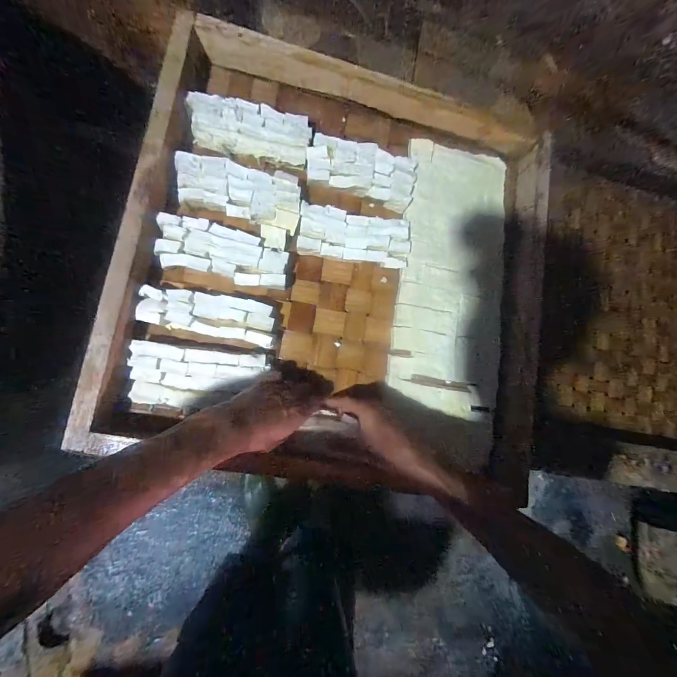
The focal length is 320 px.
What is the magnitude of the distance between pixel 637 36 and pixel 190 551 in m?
1.632

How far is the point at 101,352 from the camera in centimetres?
37.8

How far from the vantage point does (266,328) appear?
17.30 inches

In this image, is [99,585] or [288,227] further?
[99,585]

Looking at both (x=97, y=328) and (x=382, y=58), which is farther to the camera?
(x=382, y=58)

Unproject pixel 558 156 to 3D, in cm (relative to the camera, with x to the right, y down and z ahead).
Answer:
(53.1, -44.1, 77.8)

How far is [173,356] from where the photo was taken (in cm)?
40.8

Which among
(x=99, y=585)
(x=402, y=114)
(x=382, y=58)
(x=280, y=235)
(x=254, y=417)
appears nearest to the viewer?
(x=254, y=417)

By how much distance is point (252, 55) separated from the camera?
1.533 feet

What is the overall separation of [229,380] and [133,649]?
1.120 meters

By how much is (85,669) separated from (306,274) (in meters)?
1.303

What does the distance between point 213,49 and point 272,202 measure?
24.4 centimetres

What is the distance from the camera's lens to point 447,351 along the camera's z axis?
49.9 centimetres

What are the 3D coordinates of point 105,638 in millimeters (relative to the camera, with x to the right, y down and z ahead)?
(-682, 877, 927)

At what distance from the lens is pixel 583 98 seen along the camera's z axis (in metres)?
0.694

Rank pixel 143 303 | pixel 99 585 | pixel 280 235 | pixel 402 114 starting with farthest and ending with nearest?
pixel 99 585 → pixel 402 114 → pixel 280 235 → pixel 143 303

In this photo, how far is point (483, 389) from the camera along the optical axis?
509mm

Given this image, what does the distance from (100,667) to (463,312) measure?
139.2cm

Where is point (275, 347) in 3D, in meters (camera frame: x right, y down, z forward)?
(-0.091, 0.012, 0.461)

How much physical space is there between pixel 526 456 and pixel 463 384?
0.426 ft

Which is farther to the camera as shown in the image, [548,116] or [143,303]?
[548,116]

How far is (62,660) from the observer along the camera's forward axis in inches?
34.98

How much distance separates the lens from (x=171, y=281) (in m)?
0.448
